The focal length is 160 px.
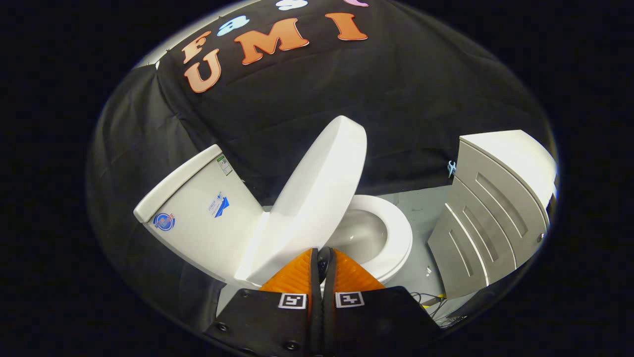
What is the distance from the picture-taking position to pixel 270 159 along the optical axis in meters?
1.096

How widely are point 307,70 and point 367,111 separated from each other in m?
0.444

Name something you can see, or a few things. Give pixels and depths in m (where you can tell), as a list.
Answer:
- grey panelled cabinet (491,218)
- toilet lid (317,198)
- seat ring (396,233)
- cistern (198,218): 0.324 m

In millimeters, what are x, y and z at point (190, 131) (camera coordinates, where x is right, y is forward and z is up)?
(-1012, 869, 470)

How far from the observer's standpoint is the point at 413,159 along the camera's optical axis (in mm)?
1001

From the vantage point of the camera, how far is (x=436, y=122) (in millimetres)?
797

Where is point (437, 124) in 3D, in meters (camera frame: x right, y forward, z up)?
(0.766, 0.806, 0.464)

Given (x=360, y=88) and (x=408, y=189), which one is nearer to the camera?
(x=360, y=88)

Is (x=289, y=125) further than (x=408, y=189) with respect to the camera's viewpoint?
No

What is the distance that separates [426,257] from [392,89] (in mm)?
1075

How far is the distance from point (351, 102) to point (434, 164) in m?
0.798

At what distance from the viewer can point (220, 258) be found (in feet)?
1.123

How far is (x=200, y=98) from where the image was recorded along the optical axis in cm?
74.6

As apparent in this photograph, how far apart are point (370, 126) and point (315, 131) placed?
0.335 meters

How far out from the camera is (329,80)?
2.357ft

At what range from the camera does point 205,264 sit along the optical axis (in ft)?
0.951

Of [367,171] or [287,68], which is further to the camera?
[367,171]

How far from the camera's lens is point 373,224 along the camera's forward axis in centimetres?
52.7
